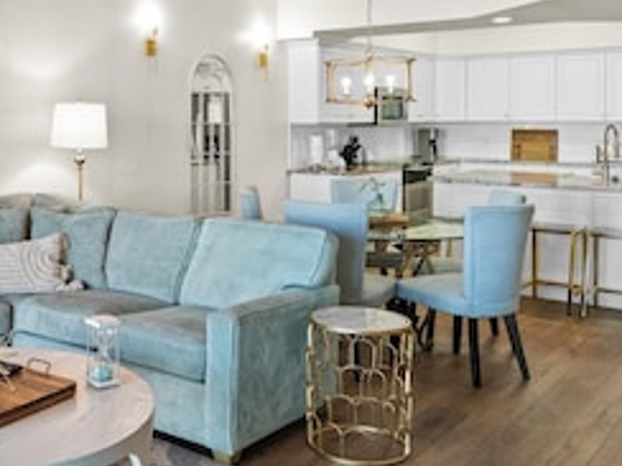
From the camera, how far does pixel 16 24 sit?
5.01 m

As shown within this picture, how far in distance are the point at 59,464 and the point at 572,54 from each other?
8.21 meters

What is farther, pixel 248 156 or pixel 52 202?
pixel 248 156

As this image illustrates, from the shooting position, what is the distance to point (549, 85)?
9.39m

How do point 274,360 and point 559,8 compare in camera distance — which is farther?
point 559,8

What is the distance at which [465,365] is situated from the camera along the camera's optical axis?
5.02 meters

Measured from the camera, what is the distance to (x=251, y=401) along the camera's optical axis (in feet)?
11.4

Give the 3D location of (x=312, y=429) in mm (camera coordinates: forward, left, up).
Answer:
(3694, 26, -813)

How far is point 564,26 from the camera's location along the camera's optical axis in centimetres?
916

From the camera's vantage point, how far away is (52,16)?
5.27 m

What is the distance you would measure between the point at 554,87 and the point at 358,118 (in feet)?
7.78

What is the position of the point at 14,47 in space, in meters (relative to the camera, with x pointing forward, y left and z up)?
(5.01, 1.93, 1.21)

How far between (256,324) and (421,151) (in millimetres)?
7338

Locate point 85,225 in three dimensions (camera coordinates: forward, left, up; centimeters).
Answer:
(456, 129, 3)

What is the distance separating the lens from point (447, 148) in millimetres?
10418

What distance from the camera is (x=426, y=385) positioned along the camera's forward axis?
15.2 ft

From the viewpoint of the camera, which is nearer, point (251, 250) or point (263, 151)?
point (251, 250)

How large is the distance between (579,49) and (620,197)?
3120 mm

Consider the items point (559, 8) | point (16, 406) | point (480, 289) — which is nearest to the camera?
point (16, 406)

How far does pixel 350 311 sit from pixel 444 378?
45.3 inches

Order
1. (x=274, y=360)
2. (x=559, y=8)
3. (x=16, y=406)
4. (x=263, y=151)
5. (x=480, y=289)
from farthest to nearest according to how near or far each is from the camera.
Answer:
(x=263, y=151) > (x=559, y=8) > (x=480, y=289) > (x=274, y=360) > (x=16, y=406)

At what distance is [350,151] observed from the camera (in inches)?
335

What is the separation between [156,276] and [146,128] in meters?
2.25
